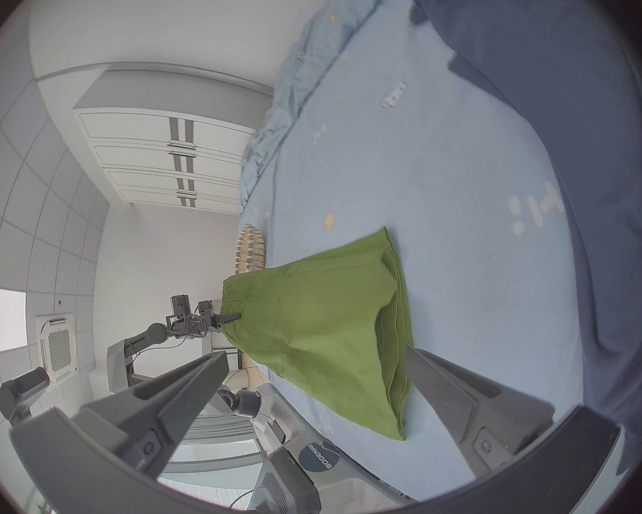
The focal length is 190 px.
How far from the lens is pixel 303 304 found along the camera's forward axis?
0.35 metres

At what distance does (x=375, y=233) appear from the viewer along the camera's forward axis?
245 millimetres

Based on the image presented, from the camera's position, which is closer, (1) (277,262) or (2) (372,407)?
(2) (372,407)

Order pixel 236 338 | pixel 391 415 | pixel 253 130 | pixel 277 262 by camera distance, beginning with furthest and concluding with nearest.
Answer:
pixel 253 130, pixel 277 262, pixel 236 338, pixel 391 415

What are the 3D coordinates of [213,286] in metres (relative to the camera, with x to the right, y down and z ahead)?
(-1.814, 0.499, 2.885)

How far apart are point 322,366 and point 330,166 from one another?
1.231ft

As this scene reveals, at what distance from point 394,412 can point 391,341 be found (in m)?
0.09

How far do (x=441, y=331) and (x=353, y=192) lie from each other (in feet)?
0.77

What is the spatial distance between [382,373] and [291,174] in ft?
1.79

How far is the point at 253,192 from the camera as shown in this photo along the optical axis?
3.533 feet

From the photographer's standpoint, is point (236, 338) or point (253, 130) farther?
point (253, 130)

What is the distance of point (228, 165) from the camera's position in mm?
1540

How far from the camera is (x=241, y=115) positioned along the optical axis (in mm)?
1148

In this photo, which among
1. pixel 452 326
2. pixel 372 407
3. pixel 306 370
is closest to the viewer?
pixel 452 326

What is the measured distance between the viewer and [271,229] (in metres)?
0.66

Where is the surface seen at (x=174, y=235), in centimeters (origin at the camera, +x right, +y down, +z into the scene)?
(-226.6, -34.6, 245.8)

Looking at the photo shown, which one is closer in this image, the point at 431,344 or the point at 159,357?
the point at 431,344

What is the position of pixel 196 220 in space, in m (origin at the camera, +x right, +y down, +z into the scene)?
(-1.845, -0.559, 2.467)

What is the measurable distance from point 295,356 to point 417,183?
0.36 meters

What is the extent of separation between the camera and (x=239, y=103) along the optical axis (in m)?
1.16

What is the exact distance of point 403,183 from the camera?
0.22 meters

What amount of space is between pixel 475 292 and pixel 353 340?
15.6 cm

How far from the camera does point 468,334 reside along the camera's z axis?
0.465 feet
